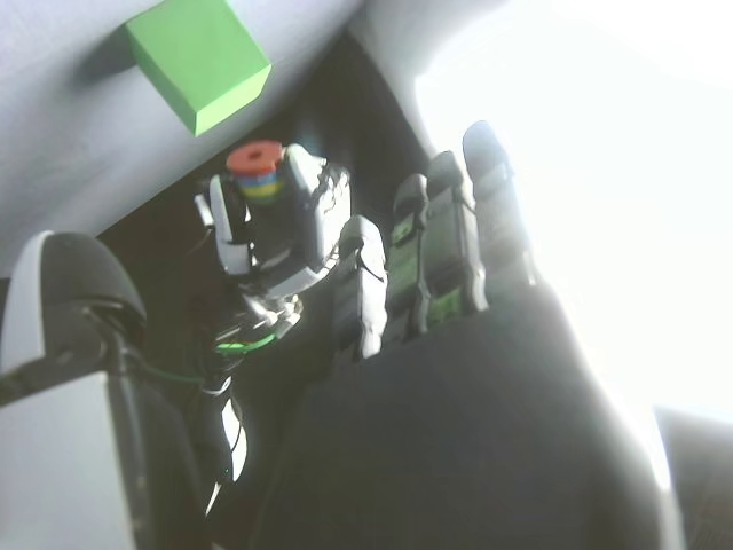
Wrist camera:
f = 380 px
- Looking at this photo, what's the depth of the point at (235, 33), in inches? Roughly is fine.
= 10
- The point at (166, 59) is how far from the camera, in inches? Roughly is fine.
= 10
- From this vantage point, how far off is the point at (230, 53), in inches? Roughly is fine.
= 10
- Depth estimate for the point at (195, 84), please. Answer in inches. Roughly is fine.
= 10
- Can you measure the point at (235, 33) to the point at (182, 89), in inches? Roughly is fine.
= 2
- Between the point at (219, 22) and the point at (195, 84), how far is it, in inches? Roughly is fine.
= 2
